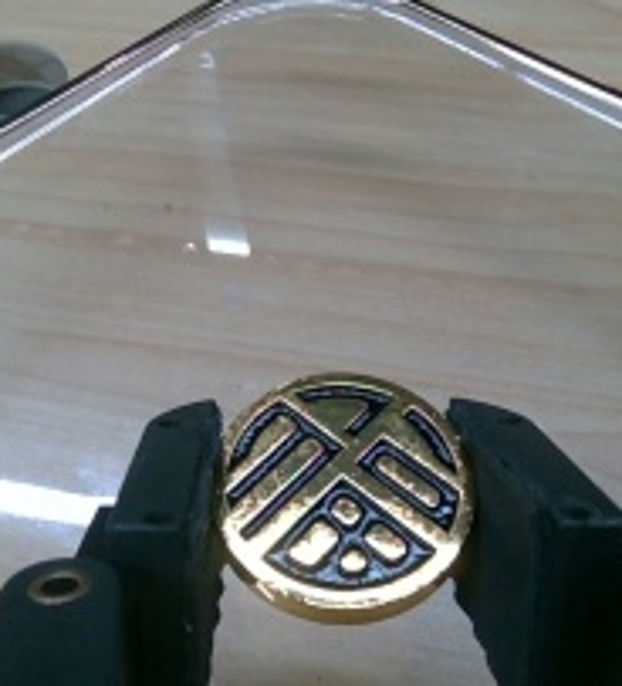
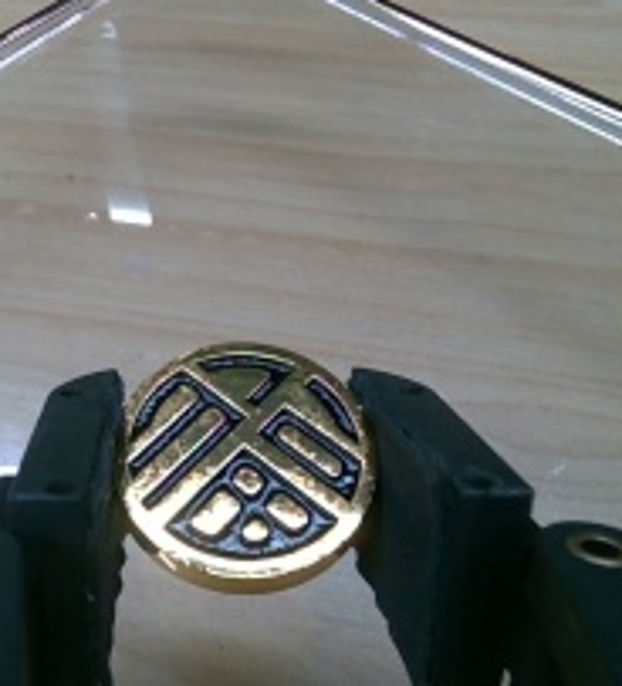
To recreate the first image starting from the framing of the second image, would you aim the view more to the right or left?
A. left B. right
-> A
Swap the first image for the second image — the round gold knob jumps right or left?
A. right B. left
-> B
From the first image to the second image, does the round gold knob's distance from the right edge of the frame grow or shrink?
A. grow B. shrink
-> A
